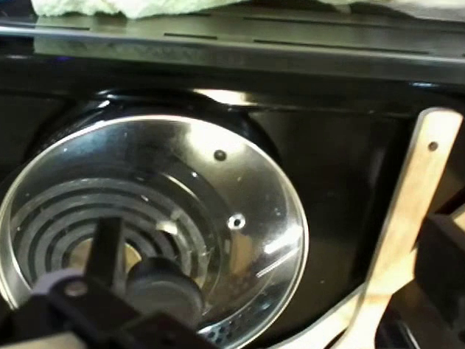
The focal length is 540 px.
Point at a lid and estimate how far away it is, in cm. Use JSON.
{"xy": [161, 170], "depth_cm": 35.6}
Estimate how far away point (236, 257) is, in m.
0.394
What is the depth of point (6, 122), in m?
0.342
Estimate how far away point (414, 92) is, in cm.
34.0
